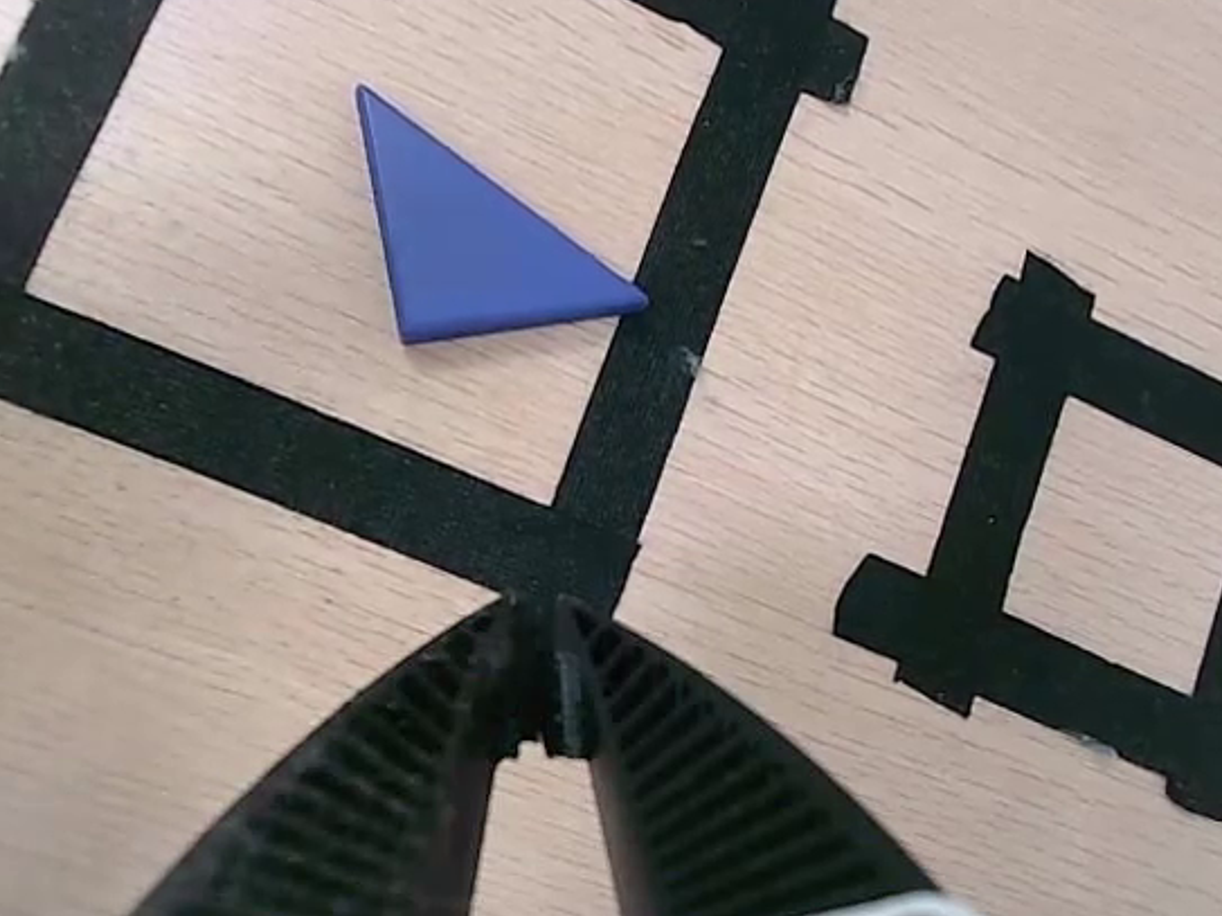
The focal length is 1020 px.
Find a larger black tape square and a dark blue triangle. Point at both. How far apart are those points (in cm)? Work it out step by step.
Larger black tape square: pixel (250, 428), depth: about 18.5 cm
Dark blue triangle: pixel (475, 237), depth: about 18.9 cm
Difference across the image: about 5.4 cm
Depth difference = 18.9 - 18.5 = 0.4 cm
Total distance = sqrt(difference across the image^2 + depth difference^2) = sqrt(5.4^2 + 0.4^2) = 5.4 cm
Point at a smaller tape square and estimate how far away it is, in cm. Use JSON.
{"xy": [1103, 532], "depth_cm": 22.2}
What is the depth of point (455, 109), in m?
0.199
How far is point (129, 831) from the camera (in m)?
0.175
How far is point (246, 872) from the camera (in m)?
0.087
